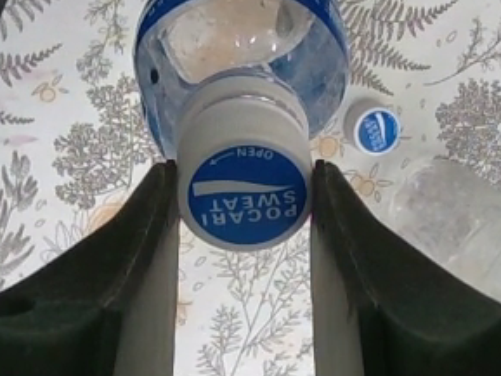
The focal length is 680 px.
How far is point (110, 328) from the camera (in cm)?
6.8
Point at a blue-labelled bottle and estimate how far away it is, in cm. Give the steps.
Pixel: (241, 47)
Opposite edges: (135, 61), (330, 118)
Size in the image = √((330 - 135)² + (118 - 61)²) = 203 px
Physical size ≈ 5.6 cm
Depth = focal length × physical size / size in the image = 680 × 5.6 / 203 = 18.8 cm
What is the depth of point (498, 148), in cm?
42.8
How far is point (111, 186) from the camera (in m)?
0.38
